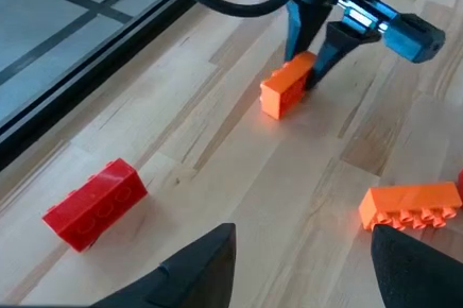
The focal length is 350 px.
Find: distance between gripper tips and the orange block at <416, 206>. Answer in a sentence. I estimate 6.1 inches.
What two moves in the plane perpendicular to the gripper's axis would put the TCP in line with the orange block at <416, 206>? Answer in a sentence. The sideways and vertical offset from the gripper's axis to the orange block at <416, 206> is 3.3 inches to the right and 1.6 inches down.
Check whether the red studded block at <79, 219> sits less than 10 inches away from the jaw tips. Yes.
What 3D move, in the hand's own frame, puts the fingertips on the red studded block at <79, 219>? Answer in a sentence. Move 5.6 inches to the left, 1.7 inches down and 4.2 inches forward.
